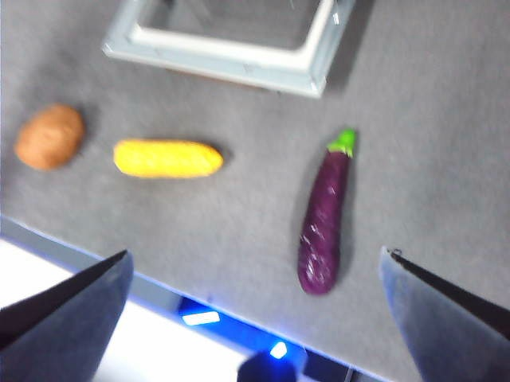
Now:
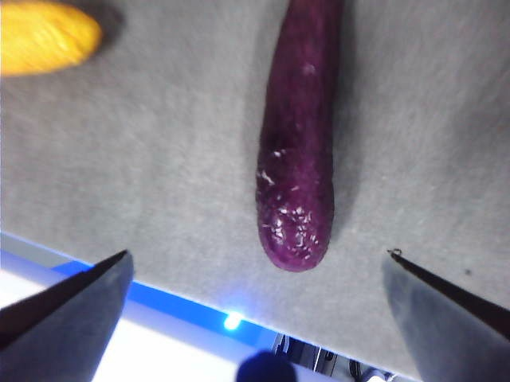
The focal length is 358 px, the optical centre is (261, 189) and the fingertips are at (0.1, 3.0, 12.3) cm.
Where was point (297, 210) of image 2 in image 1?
[321, 258]
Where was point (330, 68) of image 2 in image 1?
[340, 191]
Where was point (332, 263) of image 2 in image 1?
[337, 298]
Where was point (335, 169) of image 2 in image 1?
[341, 242]
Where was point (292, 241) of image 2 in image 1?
[317, 275]
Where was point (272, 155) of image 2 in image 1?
[309, 227]
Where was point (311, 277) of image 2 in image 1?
[323, 307]
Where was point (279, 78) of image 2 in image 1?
[316, 193]
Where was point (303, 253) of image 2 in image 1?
[322, 283]
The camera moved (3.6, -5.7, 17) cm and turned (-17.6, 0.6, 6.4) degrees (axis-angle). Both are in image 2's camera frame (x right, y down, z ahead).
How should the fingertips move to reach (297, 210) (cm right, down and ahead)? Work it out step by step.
Match in image 1: (321, 258)
Lens distortion: small
Corrected for the turn = (321, 258) rotated by (17.6, -0.6, -6.4) degrees = (318, 140)
Disparity in y = 140 - 210 = -70 px
Pixels from centre = 140 - 189 = -49 px
Depth = (focal length * move down - pixels from centre * move ahead) / disparity = (358 * (-5.7) - (-49) * 17) / (-70) = (-2040.6 - (-833)) / (-70) = -1207.6 / (-70) = 17.3 cm
Right of the camera = (x - centre x) * depth / focal length = (297 - 261) * 17.3 / 358 = 1.7 cm
Down from the camera = (y - centre y) * depth / focal length = (210 - 189) * 17.3 / 358 = 1.0 cm
From the fingertips = (right, down, depth) - fingertips = (1.7, 1.0, 17.3) - (0.1, 3.0, 12.3) = (1.6, -2.0, 5.0) cm
Between the fingers? no
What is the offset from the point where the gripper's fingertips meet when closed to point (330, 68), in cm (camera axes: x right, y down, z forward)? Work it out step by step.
Match in image 1: (340, 191)
Lens distortion: small
Corrected for the turn = (340, 191) rotated by (17.6, -0.6, -6.4) degrees = (333, 69)
Disparity in x = 333 - 330 = 3 px, too small to triangulate
Depth ≈ 16.8 cm
Right of the camera = (x - centre x) * depth / focal length = (330 - 261) * 16.8 / 358 = 3.2 cm
Down from the camera = (y - centre y) * depth / focal length = (68 - 189) * 16.8 / 358 = -5.7 cm
From the fingertips = (right, down, depth) - fingertips = (3.2, -5.7, 16.8) - (0.1, 3.0, 12.3) = (3.1, -8.7, 4.5) cm
Between the fingers? no
